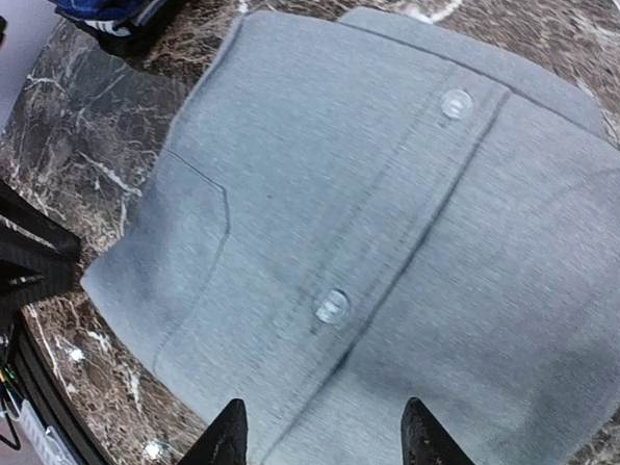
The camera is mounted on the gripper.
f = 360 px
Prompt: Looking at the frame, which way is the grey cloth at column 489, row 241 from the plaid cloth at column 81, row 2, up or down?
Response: Down

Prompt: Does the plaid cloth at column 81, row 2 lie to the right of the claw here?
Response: No

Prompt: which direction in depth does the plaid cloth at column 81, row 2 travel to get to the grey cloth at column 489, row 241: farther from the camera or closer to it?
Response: Closer

